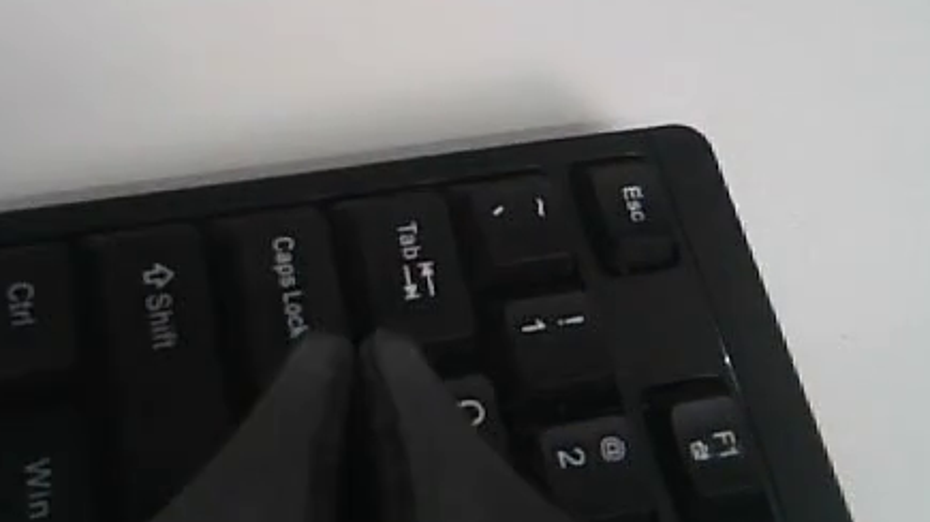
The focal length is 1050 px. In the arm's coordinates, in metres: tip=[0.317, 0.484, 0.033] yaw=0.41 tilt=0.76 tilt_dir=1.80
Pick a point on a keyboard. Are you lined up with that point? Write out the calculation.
Keyboard: at (39, 371)
Where the gripper would land if lowered straight down: (292, 499)
Gap right in the picture: about -0.037 m
Gap up in the picture: about 0.014 m
Picture right, in the arm's axes = (cos(yaw), sin(yaw)) = (cos(0.41), sin(0.41)) = (0.917, 0.399)
Picture up, in the arm's axes = (-sin(yaw), cos(yaw)) = (-0.399, 0.917)
Move = gap right * picture right + gap up * picture up = -0.037 * (0.917, 0.399) + 0.014 * (-0.399, 0.917) = (-0.040, -0.002) m
Target = tip + move = (0.317, 0.484) + (-0.040, -0.002) = (0.277, 0.482) m
Distance to move = sqrt((-0.040)^2 + (-0.002)^2) = 0.040 m
Lined up (within 0.02 m)? 0.040 >= 0.02, so no
